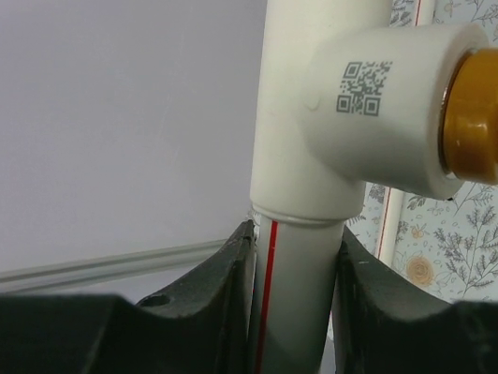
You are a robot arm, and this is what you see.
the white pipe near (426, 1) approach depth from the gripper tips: 16.0 in
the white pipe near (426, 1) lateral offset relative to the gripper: Right: 6.7 in
